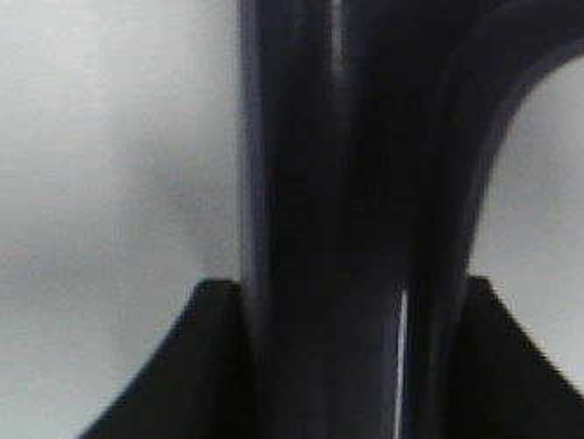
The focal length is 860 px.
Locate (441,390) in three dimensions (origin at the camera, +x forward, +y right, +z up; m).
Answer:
(0.112, 0.019, -0.021)

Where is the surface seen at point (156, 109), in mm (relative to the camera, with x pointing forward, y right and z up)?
(123, -19, 16)

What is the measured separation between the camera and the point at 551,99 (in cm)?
12.5

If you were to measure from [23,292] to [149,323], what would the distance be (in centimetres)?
1.9

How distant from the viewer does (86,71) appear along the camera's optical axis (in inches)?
4.75

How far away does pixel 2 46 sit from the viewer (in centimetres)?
11.9

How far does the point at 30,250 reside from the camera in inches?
5.12

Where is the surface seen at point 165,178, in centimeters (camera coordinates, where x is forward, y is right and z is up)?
(12.7, -1.8, 0.6)

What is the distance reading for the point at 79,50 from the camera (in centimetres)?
11.9

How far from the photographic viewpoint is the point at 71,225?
0.423 feet

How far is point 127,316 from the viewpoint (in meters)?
0.135

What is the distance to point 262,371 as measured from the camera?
115mm

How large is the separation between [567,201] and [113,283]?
0.229 feet

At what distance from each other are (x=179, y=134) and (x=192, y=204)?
0.011 meters

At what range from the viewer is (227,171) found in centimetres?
12.7

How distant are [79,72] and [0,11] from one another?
0.043ft

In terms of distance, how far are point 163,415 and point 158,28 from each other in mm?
55
